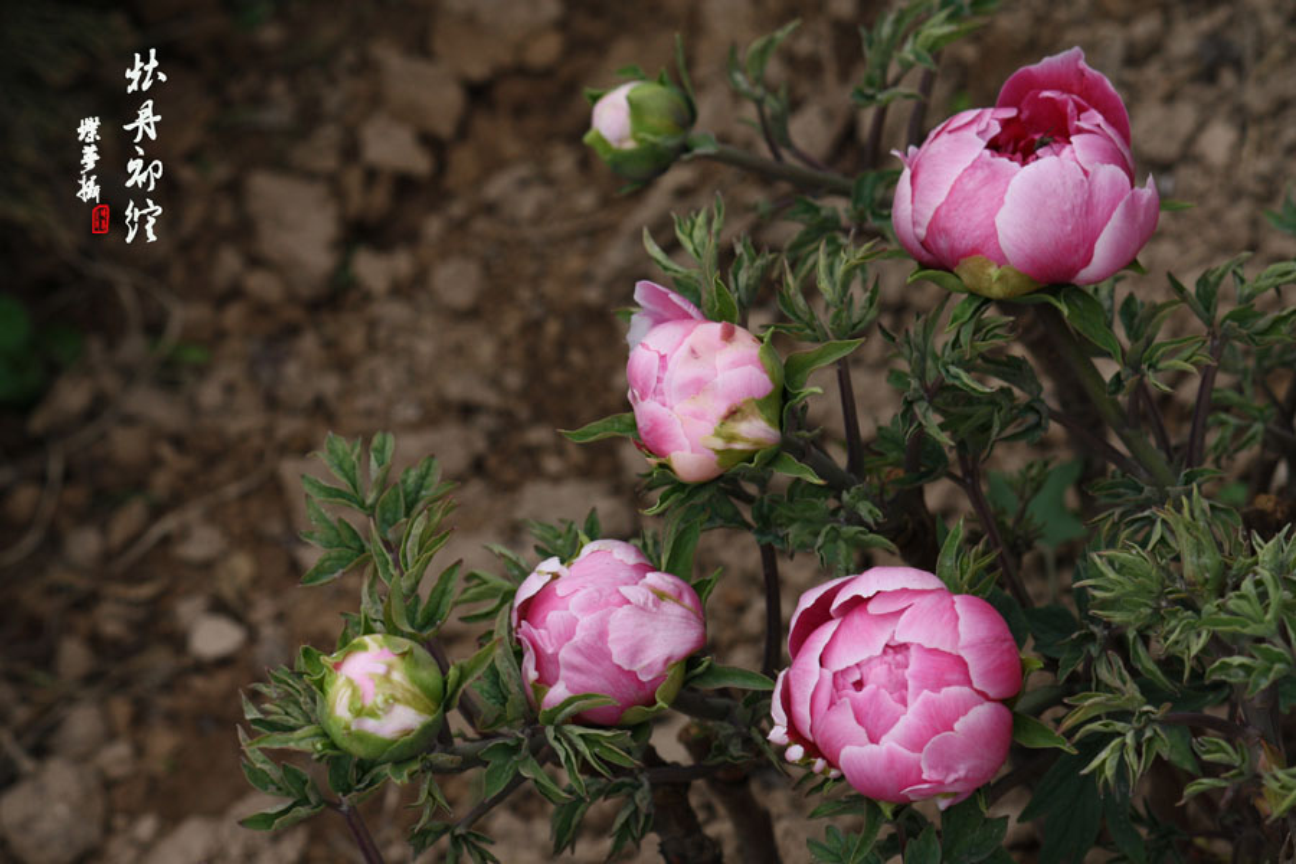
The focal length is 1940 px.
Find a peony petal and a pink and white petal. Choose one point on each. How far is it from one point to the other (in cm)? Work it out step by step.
Peony petal: at (942, 167), depth ~ 57.4 cm
Pink and white petal: at (1069, 82), depth ~ 59.7 cm
Offset across the image ~ 5.2 cm
Depth offset = 59.7 - 57.4 = 2.3 cm
Distance = sqrt(offset across the image**2 + depth offset**2) = sqrt(5.2**2 + 2.3**2) = 5.7 cm
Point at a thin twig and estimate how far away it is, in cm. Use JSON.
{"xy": [991, 527], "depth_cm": 65.2}
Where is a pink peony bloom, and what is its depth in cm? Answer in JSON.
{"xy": [1027, 186], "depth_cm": 56.0}
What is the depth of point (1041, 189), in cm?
55.9
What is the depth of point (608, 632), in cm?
56.2
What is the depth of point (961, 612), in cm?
54.8
